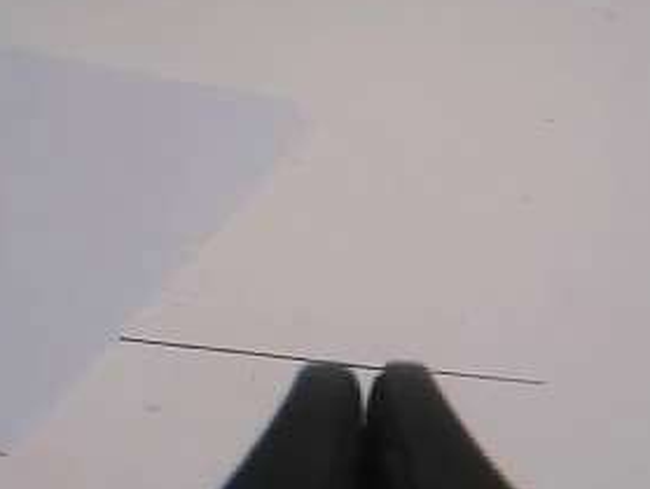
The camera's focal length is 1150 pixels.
closest to lens, pixel x=485, y=441 or pixel x=555, y=19: pixel x=485, y=441
3D distance between pixel x=464, y=129 and pixel x=3, y=370: 8.5 inches
pixel x=71, y=24 camera depth: 22.7 inches
d(pixel x=485, y=441, pixel x=71, y=24): 13.2 inches
which farther pixel x=71, y=291 or pixel x=464, y=129: pixel x=464, y=129
viewer distance to pixel x=637, y=244: 16.5 inches
pixel x=3, y=370 depth (from camera): 14.9 inches
